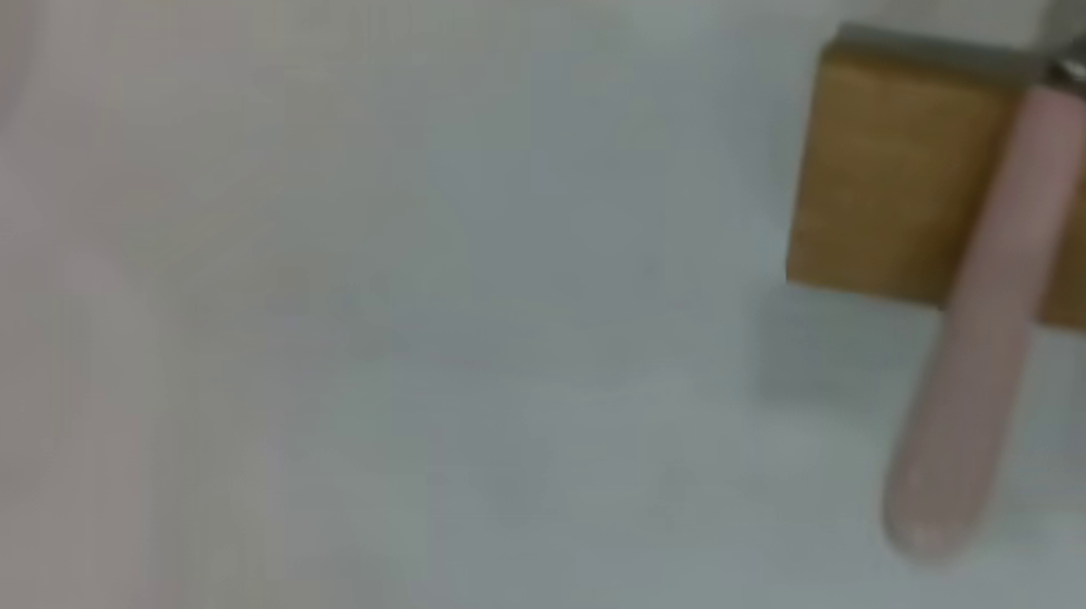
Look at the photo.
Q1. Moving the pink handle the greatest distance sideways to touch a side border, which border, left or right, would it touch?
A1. left

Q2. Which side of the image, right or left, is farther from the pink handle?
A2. left

